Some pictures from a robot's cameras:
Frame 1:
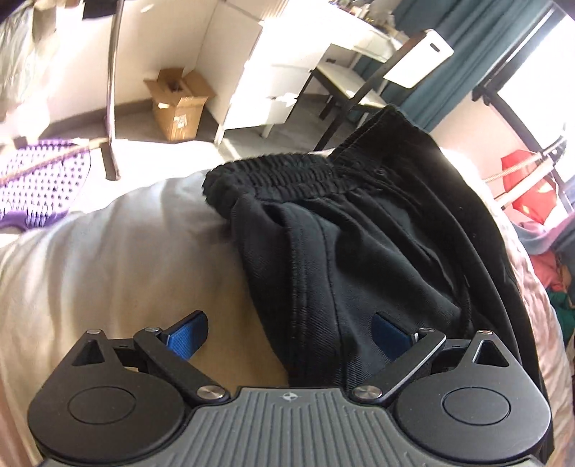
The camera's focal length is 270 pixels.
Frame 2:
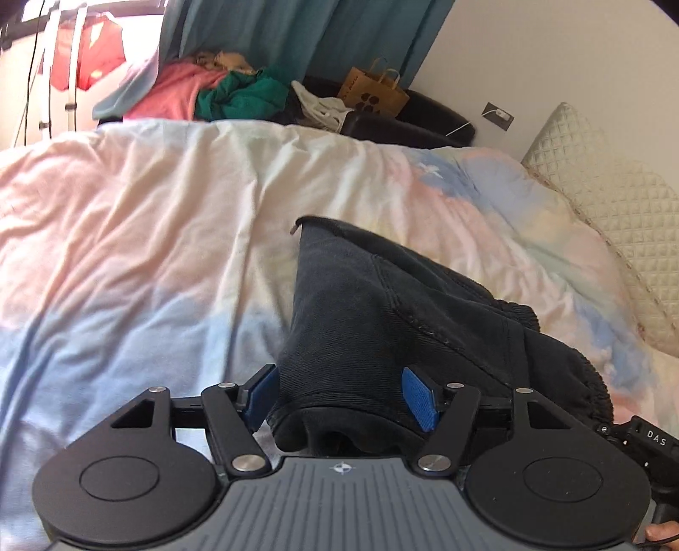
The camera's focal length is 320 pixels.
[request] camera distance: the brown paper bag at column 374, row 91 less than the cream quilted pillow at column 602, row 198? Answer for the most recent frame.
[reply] Nope.
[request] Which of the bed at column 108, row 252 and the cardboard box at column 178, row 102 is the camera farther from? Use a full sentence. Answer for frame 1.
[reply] Comparing the bed at column 108, row 252 with the cardboard box at column 178, row 102, the object at greater depth is the cardboard box.
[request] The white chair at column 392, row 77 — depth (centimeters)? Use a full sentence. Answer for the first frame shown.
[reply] The white chair at column 392, row 77 sits 101.1 cm from the camera.
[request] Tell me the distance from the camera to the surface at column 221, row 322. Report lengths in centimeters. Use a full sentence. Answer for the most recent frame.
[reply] From the lens, the surface at column 221, row 322 is about 23.4 cm away.
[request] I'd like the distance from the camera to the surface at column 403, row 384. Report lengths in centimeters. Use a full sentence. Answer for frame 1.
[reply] Along the camera's viewing axis, the surface at column 403, row 384 is 6.5 cm out.
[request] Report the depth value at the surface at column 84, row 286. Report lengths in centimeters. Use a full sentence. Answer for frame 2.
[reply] From where the picture was taken, the surface at column 84, row 286 is about 19.3 cm away.
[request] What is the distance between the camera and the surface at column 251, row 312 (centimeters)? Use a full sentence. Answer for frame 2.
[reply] The camera depth at the surface at column 251, row 312 is 25.5 cm.
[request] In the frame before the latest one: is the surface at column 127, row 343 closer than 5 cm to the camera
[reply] Nope.
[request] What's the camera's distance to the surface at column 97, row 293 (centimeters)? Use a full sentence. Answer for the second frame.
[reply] The camera depth at the surface at column 97, row 293 is 19.6 cm.
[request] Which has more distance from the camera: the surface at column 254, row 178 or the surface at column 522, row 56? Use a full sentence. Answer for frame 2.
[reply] Of the surface at column 522, row 56 and the surface at column 254, row 178, the more remote from the camera is the surface at column 522, row 56.
